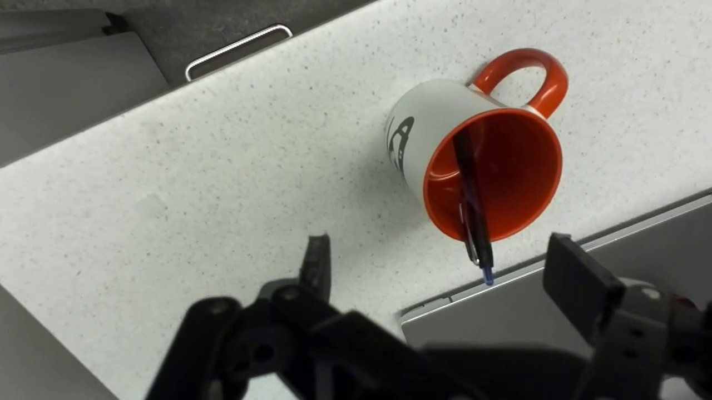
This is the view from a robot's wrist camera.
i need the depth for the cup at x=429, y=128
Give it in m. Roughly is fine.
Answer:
0.24
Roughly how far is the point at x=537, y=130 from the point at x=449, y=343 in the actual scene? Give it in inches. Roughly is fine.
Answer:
10
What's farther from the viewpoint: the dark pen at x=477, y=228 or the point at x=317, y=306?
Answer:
dark pen at x=477, y=228
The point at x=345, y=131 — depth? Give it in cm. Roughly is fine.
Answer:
31
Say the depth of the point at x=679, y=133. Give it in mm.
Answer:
357
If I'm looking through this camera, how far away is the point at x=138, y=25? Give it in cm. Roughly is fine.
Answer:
111
